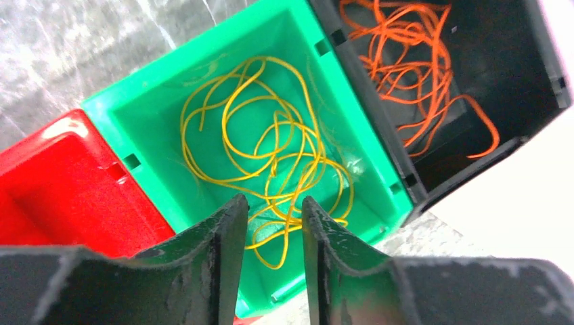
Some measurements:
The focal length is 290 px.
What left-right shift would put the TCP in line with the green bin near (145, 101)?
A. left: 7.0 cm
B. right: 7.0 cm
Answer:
A.
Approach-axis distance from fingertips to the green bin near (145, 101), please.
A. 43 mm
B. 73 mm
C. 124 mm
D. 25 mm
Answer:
A.
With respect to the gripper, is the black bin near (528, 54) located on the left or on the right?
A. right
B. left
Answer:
A.
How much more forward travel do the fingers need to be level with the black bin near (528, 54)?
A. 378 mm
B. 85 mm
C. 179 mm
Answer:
B.
